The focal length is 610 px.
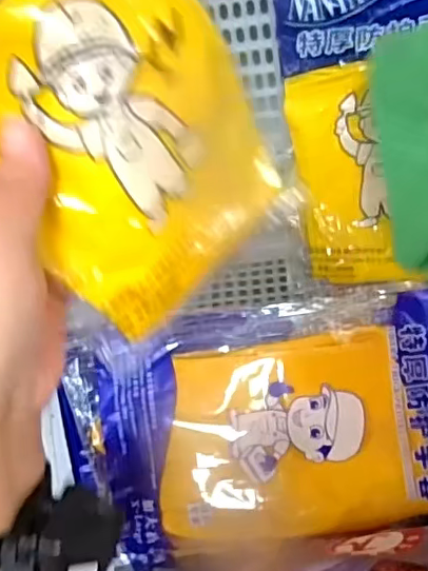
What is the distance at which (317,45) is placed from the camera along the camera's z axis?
15.55 inches

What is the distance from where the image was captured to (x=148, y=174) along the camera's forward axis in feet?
0.884

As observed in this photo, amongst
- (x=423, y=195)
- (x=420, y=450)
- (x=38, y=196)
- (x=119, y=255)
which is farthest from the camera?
(x=420, y=450)

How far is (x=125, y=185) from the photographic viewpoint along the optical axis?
0.263m

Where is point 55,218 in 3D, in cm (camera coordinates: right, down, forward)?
(-6.6, -2.7, 26.7)

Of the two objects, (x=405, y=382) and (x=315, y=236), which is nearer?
(x=405, y=382)

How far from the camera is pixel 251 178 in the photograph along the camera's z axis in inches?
12.22

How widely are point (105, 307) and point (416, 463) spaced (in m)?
0.208

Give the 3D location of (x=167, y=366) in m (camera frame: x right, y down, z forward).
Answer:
(-0.028, 0.050, 0.375)

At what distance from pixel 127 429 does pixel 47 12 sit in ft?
0.772

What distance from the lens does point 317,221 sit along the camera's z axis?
42.8 centimetres

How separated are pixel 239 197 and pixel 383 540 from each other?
183 millimetres

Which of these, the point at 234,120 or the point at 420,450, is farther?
the point at 420,450

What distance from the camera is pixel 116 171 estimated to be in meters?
0.259

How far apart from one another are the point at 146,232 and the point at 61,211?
0.036 metres

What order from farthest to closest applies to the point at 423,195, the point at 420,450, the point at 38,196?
the point at 420,450 → the point at 423,195 → the point at 38,196

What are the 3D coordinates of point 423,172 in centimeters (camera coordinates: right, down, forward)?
(10.9, -5.8, 32.1)

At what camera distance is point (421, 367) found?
1.183ft

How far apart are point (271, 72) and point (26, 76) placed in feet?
0.657

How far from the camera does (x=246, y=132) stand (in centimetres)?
30.5

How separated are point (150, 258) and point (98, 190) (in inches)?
1.51

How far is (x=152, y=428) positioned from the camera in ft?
1.230

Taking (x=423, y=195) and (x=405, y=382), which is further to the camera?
(x=405, y=382)
